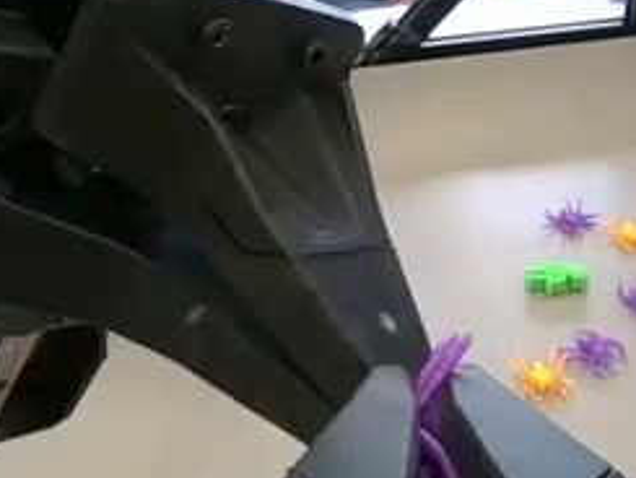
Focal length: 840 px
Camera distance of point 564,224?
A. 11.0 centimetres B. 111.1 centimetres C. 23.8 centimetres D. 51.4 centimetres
D.
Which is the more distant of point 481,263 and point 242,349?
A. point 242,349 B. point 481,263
B.
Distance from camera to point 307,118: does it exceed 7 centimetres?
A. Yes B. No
A.
